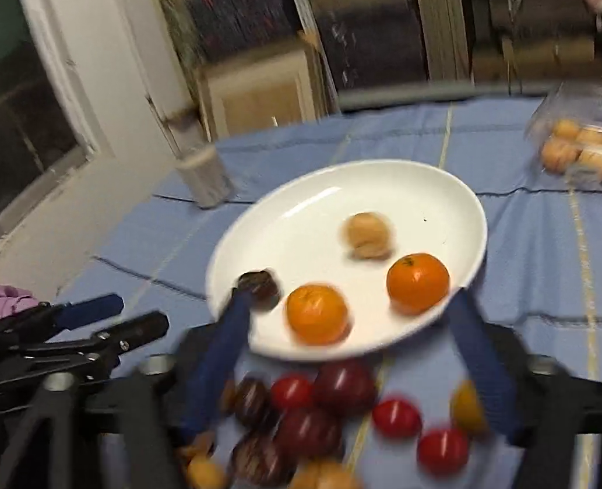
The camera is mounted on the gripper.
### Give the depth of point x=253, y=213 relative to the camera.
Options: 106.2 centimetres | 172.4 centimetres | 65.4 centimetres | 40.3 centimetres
40.3 centimetres

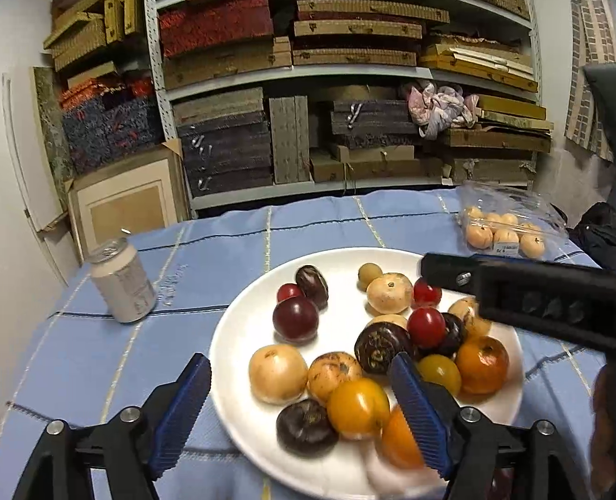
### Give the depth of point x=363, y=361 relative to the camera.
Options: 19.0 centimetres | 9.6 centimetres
19.0 centimetres

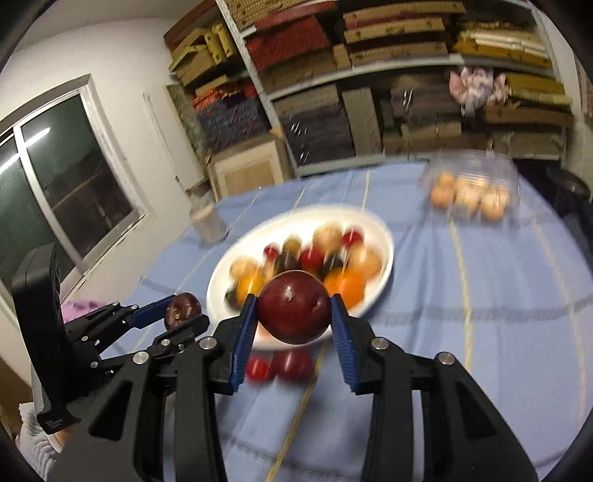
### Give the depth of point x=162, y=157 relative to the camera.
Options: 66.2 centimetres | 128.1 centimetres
128.1 centimetres

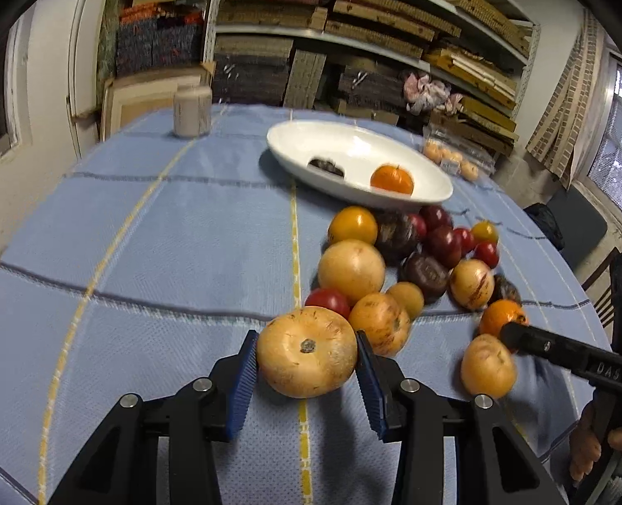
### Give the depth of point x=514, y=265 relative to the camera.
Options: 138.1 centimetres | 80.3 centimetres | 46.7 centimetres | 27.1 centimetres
27.1 centimetres

